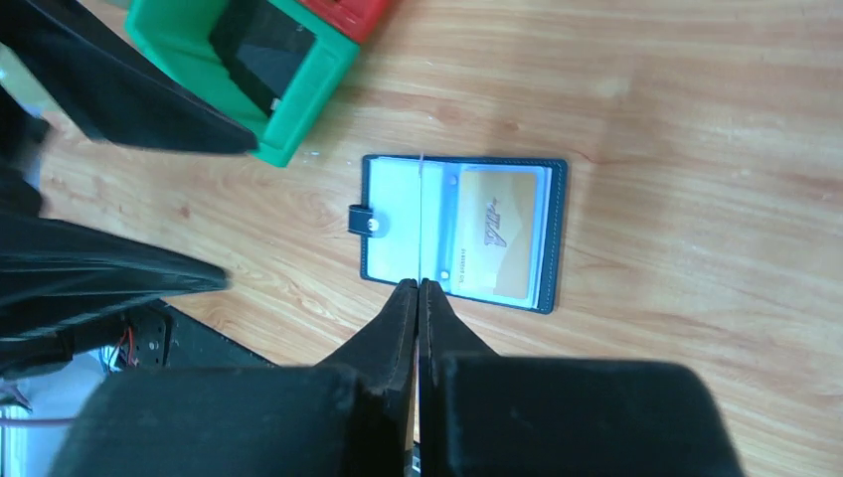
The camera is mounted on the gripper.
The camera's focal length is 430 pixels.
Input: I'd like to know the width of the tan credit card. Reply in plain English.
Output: It measures about 5.4 centimetres.
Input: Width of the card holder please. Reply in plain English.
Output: Probably around 10.0 centimetres.
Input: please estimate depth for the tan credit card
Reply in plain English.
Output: I'd say 29.4 centimetres.
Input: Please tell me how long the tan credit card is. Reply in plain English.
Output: I make the tan credit card about 8.5 centimetres.
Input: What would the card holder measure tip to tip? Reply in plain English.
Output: Roughly 16.1 centimetres.
